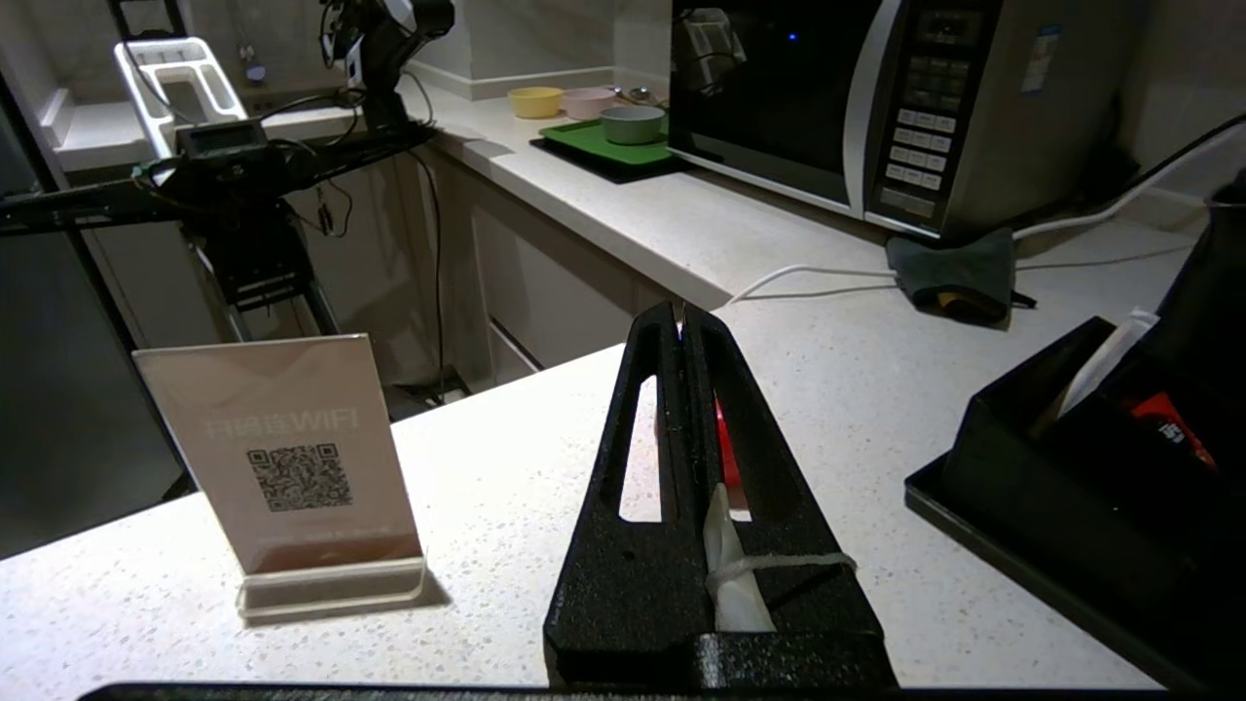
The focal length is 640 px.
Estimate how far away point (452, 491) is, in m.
0.43
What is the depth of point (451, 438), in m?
0.47
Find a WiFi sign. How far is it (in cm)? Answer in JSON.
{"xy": [287, 467], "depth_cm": 32.4}
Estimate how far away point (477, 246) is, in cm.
140.3
